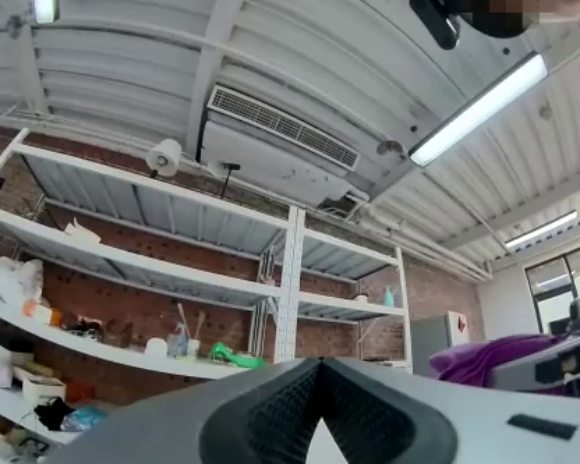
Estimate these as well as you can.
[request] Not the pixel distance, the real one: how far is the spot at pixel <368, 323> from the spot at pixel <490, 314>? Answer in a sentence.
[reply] The distance is about 4.0 m.
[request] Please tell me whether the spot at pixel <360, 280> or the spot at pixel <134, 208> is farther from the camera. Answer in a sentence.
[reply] The spot at pixel <360, 280> is further away.
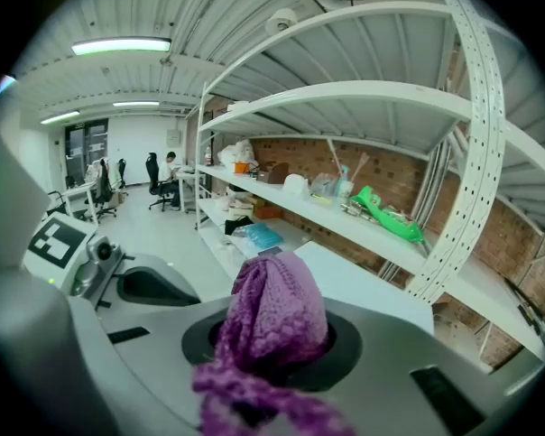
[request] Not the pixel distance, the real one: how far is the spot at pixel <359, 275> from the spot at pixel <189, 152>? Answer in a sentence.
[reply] The distance is about 5.3 m.
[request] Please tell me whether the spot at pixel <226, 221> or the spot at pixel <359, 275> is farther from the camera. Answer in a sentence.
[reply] The spot at pixel <226, 221> is further away.
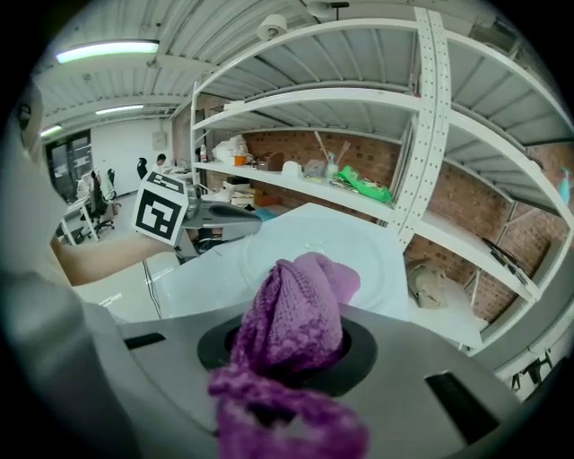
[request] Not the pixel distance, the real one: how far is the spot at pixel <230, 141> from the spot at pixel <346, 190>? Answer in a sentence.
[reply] The distance is about 1.4 m.
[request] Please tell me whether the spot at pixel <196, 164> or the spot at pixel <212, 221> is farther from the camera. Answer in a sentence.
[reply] The spot at pixel <196, 164> is further away.
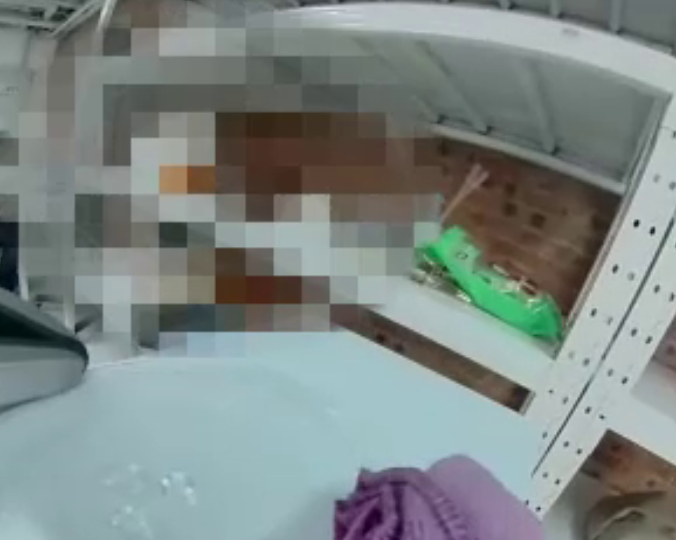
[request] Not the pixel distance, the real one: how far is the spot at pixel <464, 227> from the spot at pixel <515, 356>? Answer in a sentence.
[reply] The distance is about 0.8 m.
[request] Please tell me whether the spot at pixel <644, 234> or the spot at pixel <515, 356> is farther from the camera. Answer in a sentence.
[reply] The spot at pixel <515, 356> is further away.
